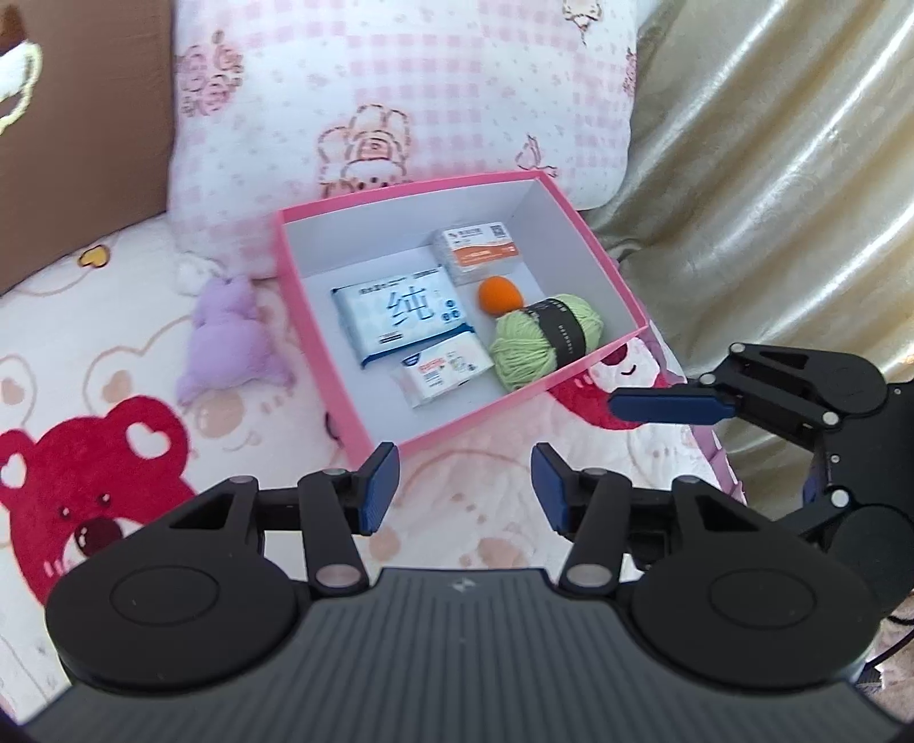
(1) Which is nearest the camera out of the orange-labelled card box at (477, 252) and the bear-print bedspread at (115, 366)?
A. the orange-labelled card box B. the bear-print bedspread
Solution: B
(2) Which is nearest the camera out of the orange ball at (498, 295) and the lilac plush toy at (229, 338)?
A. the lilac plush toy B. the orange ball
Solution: A
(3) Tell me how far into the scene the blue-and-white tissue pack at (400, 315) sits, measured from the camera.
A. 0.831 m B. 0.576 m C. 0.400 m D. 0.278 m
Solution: C
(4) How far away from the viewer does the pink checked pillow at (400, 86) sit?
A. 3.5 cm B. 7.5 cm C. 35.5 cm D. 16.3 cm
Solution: C
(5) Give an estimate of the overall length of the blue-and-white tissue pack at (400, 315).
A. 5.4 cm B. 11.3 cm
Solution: B
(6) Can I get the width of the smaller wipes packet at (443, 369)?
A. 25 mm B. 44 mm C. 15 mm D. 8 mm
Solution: B
